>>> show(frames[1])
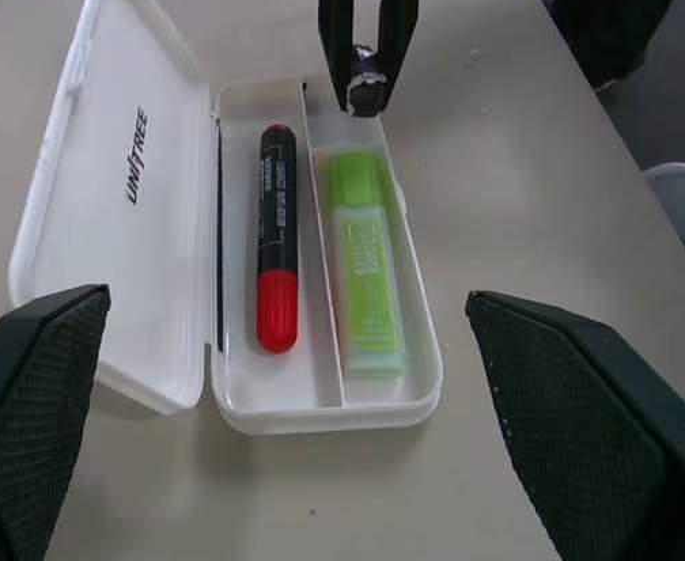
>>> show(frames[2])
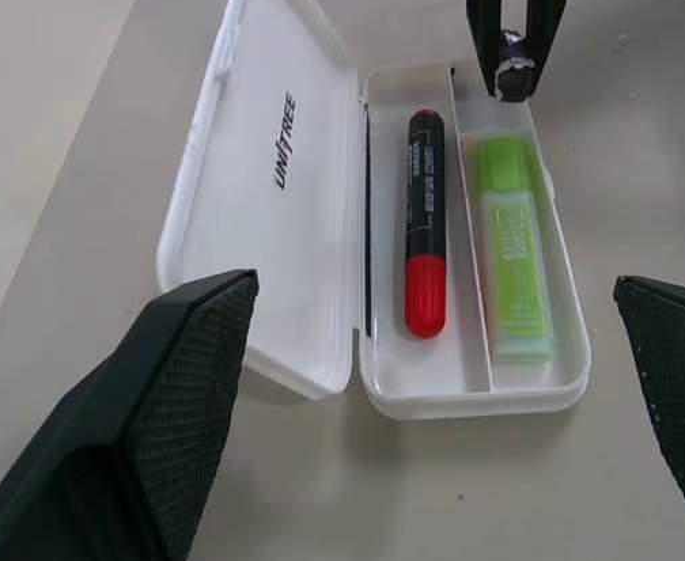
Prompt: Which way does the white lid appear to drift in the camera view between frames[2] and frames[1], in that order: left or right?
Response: left

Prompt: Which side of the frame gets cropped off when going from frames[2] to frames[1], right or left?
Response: left

